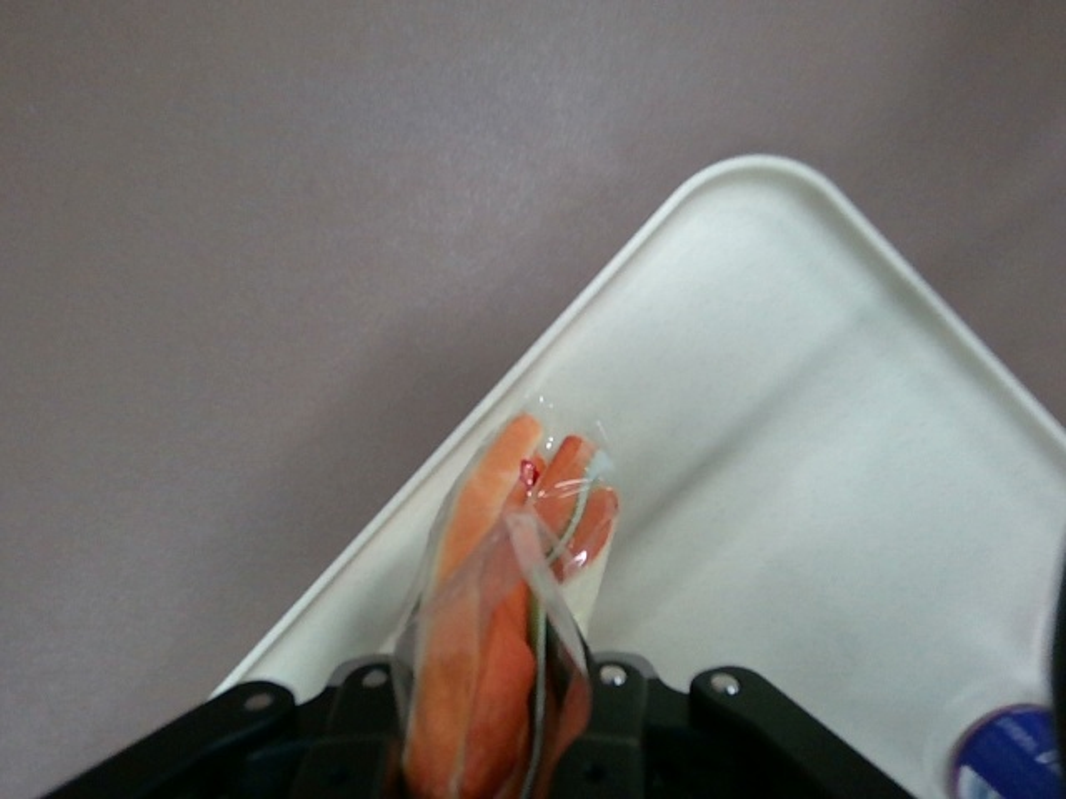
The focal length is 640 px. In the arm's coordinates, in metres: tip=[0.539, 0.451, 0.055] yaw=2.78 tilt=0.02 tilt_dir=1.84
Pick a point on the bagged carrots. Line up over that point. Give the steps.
Bagged carrots: at (508, 625)
Where the gripper would land: (500, 620)
Offset right in the image ≈ 0.004 m
Offset up in the image ≈ 0.018 m
Image right, in the arm's axes = (cos(yaw), sin(yaw)) = (cos(2.78), sin(2.78)) = (-0.935, 0.354)
Image up, in the arm's axes = (-sin(yaw), cos(yaw)) = (-0.354, -0.935)
Move = offset right · image right + offset up · image up = 0.004 · (-0.935, 0.354) + 0.018 · (-0.354, -0.935) = (-0.010, -0.015) m
Goal = tip + move = (0.539, 0.451) + (-0.010, -0.015) = (0.529, 0.436) m
Distance to move = √((-0.010)² + (-0.015)²) = 0.018 m
Lined up to begin with (within 0.02 m)? 0.018 < 0.02, so yes
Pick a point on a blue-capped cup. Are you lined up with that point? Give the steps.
Blue-capped cup: at (1008, 748)
Where the gripper would land: (500, 620)
Offset right in the image ≈ 0.166 m
Offset up in the image ≈ -0.077 m
Image right, in the arm's axes = (cos(yaw), sin(yaw)) = (cos(2.78), sin(2.78)) = (-0.935, 0.354)
Image up, in the arm's axes = (-sin(yaw), cos(yaw)) = (-0.354, -0.935)
Move = offset right · image right + offset up · image up = 0.166 · (-0.935, 0.354) + (-0.077) · (-0.354, -0.935) = (-0.128, 0.131) m
Goal = tip + move = (0.539, 0.451) + (-0.128, 0.131) = (0.411, 0.582) m
Distance to move = √((-0.128)² + 0.131²) = 0.183 m
Lined up (within 0.02 m)? 0.183 ≥ 0.02, so no
